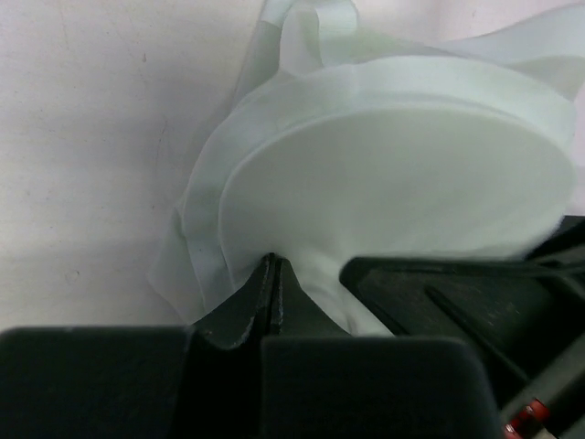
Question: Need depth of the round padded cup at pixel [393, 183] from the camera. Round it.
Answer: 13 cm

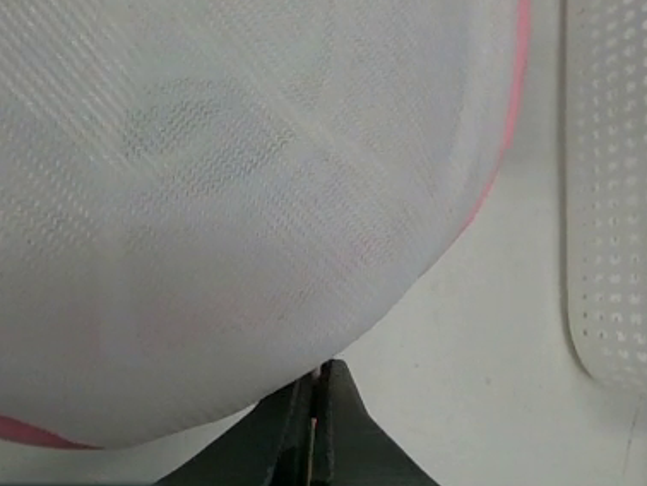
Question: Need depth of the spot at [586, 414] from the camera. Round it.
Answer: 43 cm

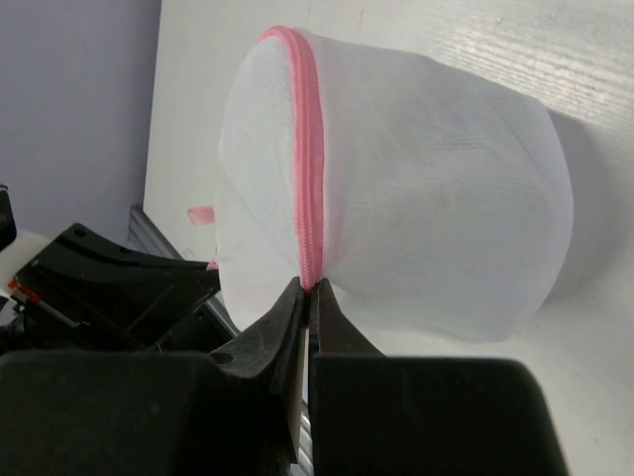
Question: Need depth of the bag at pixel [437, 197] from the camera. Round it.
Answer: 17 cm

